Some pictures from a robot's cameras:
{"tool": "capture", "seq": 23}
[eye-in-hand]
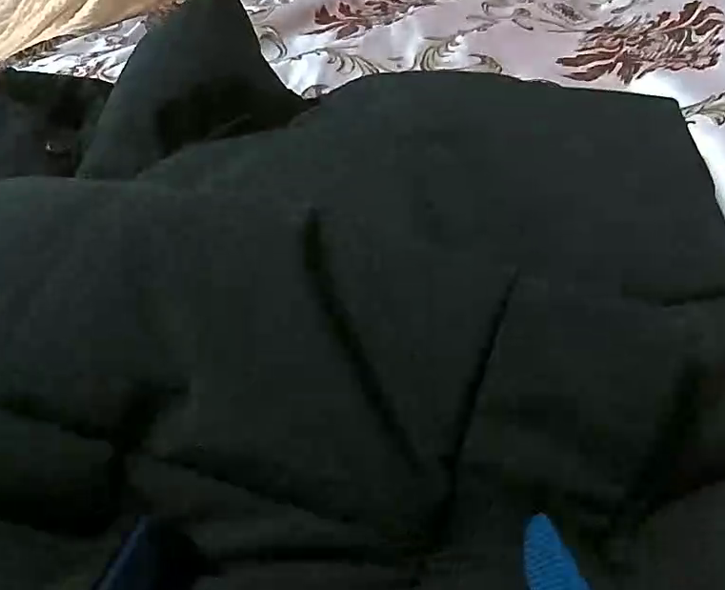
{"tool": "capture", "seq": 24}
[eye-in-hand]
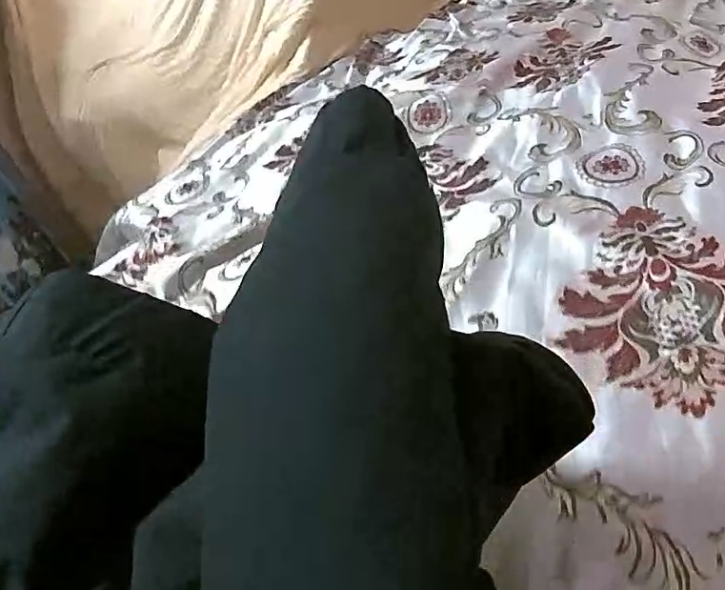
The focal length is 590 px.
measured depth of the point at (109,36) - 1263 millimetres
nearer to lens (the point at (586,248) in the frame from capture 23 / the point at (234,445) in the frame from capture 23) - The point at (234,445) in the frame from capture 23
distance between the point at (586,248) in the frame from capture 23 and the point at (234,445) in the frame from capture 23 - 94 millimetres
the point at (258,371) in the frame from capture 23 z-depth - 107 millimetres
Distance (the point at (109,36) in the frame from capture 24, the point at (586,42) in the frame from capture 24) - 1109 millimetres
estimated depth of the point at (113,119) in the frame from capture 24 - 1256 millimetres
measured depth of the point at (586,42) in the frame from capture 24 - 712 millimetres
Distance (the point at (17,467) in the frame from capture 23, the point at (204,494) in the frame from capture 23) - 37 millimetres
